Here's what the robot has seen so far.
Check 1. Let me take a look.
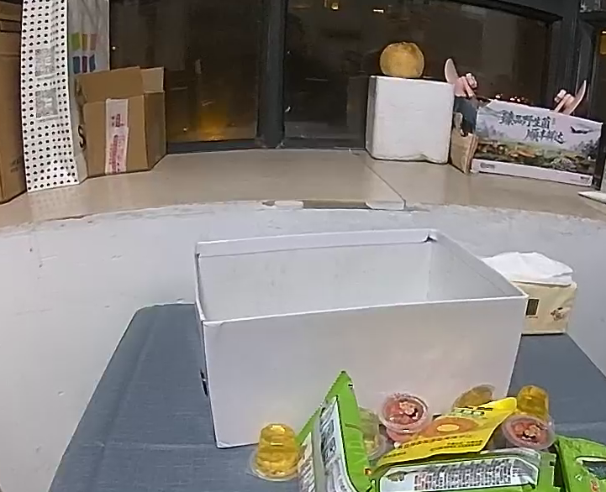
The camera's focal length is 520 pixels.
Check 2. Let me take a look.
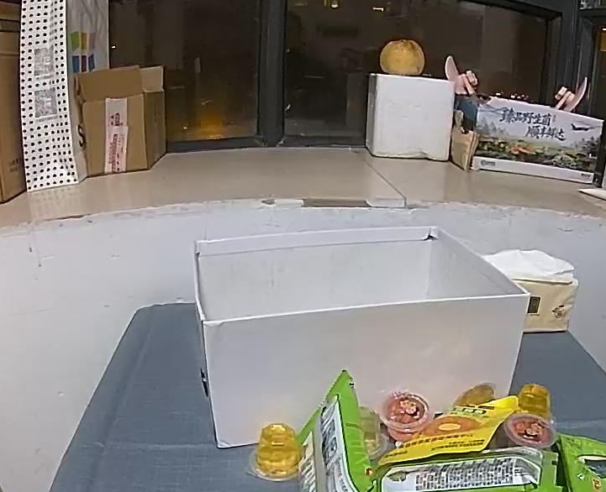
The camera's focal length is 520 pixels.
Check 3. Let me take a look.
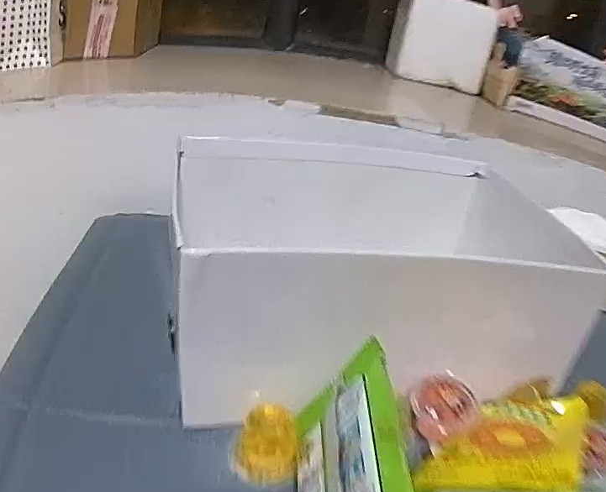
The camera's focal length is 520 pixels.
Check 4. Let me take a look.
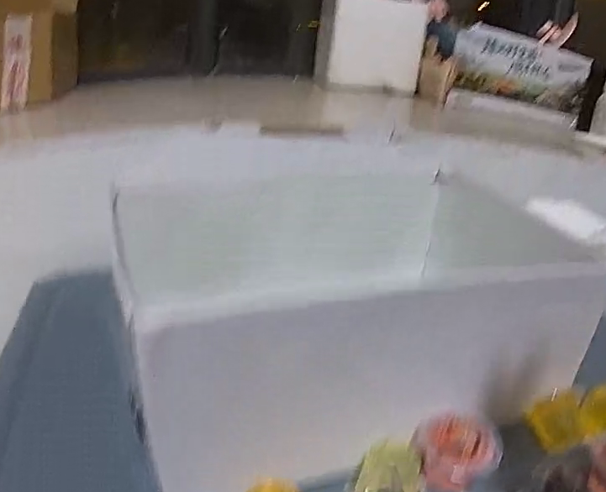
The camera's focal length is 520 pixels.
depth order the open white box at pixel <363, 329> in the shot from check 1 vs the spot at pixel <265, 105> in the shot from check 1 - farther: The spot at pixel <265, 105> in the shot from check 1
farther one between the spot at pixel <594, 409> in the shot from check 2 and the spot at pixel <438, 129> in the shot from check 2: The spot at pixel <438, 129> in the shot from check 2
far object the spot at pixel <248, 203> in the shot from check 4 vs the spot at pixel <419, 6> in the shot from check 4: The spot at pixel <419, 6> in the shot from check 4
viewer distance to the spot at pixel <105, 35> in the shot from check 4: 92 cm
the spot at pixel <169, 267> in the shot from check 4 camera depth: 39 cm
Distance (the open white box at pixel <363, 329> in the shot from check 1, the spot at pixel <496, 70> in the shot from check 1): 105 cm
